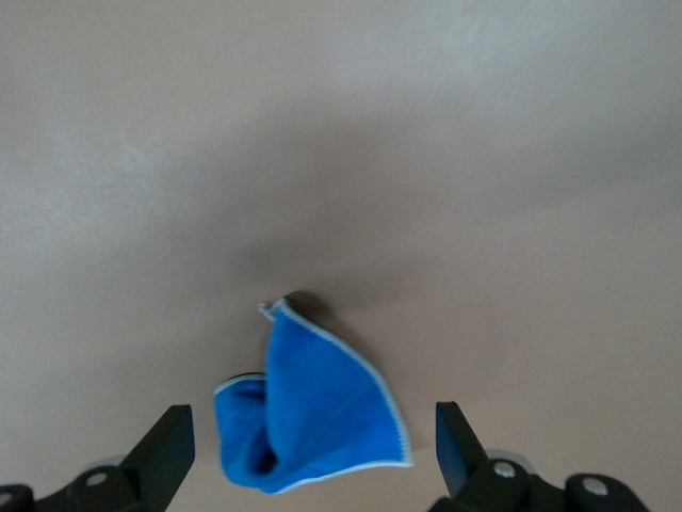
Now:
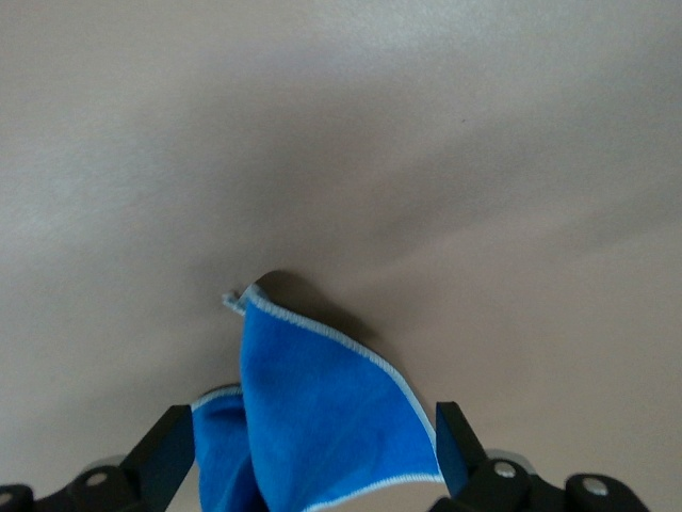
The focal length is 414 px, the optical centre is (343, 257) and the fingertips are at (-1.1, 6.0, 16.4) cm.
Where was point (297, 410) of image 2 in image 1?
[306, 391]
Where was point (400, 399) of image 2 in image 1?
[380, 397]
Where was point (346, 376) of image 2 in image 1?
[343, 372]
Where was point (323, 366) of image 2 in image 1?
[327, 362]
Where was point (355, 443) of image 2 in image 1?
[343, 426]
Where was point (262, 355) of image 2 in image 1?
[284, 349]
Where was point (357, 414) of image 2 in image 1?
[347, 402]
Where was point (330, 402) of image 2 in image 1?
[329, 388]
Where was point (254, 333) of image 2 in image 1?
[280, 333]
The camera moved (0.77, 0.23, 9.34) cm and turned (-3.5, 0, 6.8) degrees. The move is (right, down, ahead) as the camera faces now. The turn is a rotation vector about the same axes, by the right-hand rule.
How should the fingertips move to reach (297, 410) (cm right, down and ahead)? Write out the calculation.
In image 1: (306, 391)
Lens distortion: small
With the camera's turn undone = (306, 391) rotated by (3.5, 0, -6.8) degrees = (321, 367)
Disparity in y = 367 - 410 = -43 px
Pixels from centre = 367 - 257 = 110 px
Depth = (focal length · move down - pixels from centre · move ahead) / disparity = (414 · 0.23 - 110 · 9.34) / (-43) = (95.22 - 1027.4) / (-43) = -932.18 / (-43) = 21.7 cm
Right of the camera = (x - centre x) · depth / focal length = (297 - 343) · 21.7 / 414 = -2.4 cm
Down from the camera = (y - centre y) · depth / focal length = (410 - 257) · 21.7 / 414 = 8.0 cm
Offset = (right, down, depth) - fingertips = (-2.4, 8.0, 21.7) - (-1.1, 6.0, 16.4) = (-1.3, 2.0, 5.3) cm
Would the fingertips close on that exact spot? no
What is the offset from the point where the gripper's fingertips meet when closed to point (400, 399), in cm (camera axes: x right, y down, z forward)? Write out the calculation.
In image 1: (380, 397)
Lens distortion: small
With the camera's turn undone = (380, 397) rotated by (3.5, 0, -6.8) degrees = (394, 364)
Disparity in y = 364 - 399 = -35 px
Pixels from centre = 364 - 257 = 107 px
Depth = (focal length · move down - pixels from centre · move ahead) / disparity = (414 · 0.23 - 107 · 9.34) / (-35) = (95.22 - 999.38) / (-35) = -904.16 / (-35) = 25.8 cm
Right of the camera = (x - centre x) · depth / focal length = (400 - 343) · 25.8 / 414 = 3.6 cm
Down from the camera = (y - centre y) · depth / focal length = (399 - 257) · 25.8 / 414 = 8.8 cm
Offset = (right, down, depth) - fingertips = (3.6, 8.8, 25.8) - (-1.1, 6.0, 16.4) = (4.7, 2.8, 9.4) cm
Would the fingertips close on that exact spot? no
